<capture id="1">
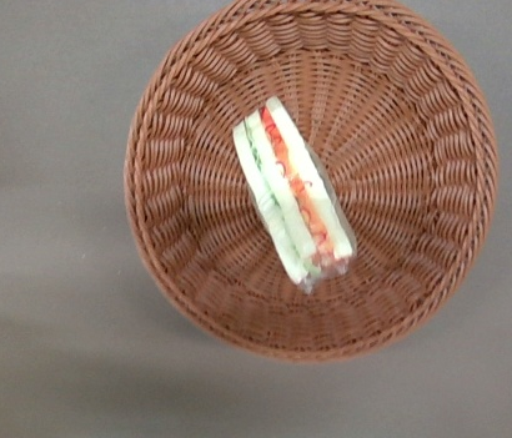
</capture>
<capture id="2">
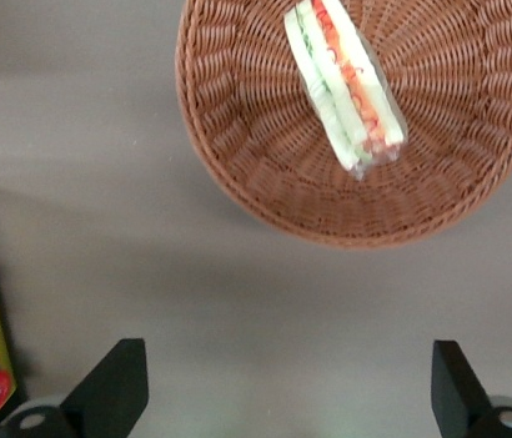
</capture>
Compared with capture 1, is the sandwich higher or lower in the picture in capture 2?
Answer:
higher
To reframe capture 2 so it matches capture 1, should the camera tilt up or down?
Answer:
up
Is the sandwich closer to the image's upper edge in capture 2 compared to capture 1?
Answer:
yes
